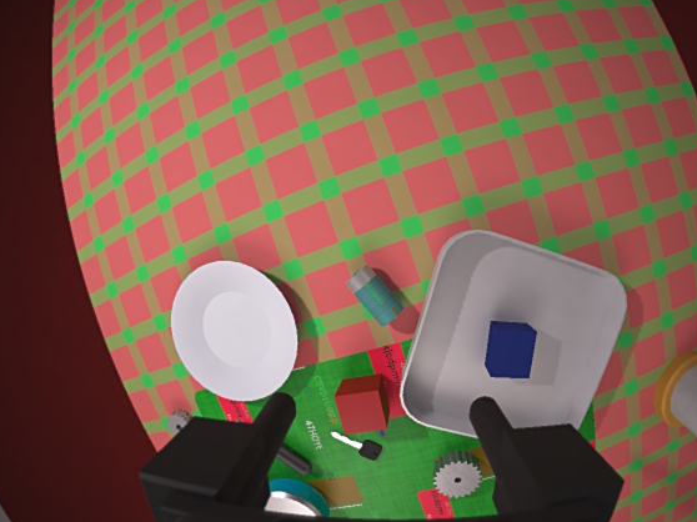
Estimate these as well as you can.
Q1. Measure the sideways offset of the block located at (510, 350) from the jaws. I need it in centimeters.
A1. Right: 10.7 centimeters

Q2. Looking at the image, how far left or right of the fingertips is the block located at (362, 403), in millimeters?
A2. Left: 19 millimeters

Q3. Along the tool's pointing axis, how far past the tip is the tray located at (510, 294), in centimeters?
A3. 20.3 centimeters

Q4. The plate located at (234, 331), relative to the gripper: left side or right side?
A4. Left

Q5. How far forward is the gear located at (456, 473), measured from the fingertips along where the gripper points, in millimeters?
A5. 193 millimeters

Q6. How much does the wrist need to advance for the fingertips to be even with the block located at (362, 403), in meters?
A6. 0.179 meters

